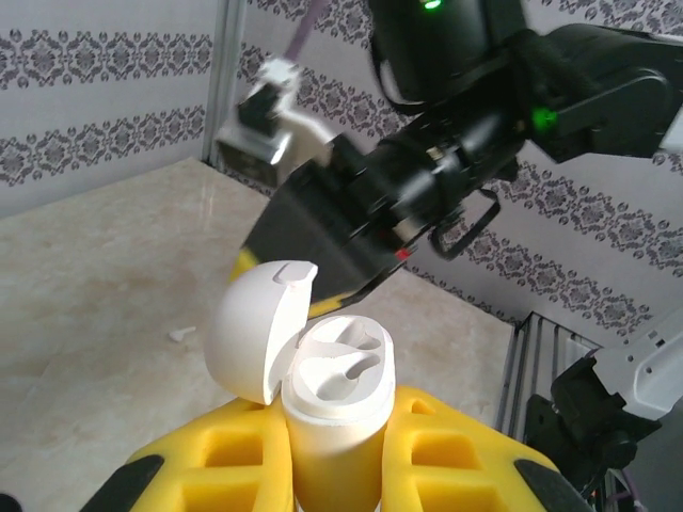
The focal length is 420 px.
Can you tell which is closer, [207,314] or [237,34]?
[207,314]

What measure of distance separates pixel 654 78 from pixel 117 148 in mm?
747

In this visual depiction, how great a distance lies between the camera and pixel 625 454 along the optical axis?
421 mm

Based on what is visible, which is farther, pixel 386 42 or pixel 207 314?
pixel 207 314

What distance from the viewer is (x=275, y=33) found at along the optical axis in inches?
30.10

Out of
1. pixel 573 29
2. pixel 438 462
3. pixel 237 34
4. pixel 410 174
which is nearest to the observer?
pixel 438 462

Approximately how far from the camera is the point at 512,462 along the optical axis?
6.2 cm

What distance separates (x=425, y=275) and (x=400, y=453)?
78.6cm

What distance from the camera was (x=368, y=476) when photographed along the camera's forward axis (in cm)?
7.6

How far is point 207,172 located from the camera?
33.43 inches

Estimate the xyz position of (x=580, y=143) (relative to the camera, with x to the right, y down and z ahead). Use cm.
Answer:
(13.0, -6.1, 21.9)

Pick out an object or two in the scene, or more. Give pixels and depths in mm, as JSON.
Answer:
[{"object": "case", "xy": [336, 411], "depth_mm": 70}, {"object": "tabletop", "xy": [128, 363], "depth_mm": 456}]

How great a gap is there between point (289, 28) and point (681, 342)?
0.73 metres

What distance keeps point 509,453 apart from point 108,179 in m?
0.81

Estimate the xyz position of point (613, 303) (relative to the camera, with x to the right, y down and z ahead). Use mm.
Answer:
(465, 73, 694)

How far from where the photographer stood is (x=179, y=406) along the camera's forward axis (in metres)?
0.43

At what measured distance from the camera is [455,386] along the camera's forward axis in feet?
1.85

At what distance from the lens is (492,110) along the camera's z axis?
0.771 ft
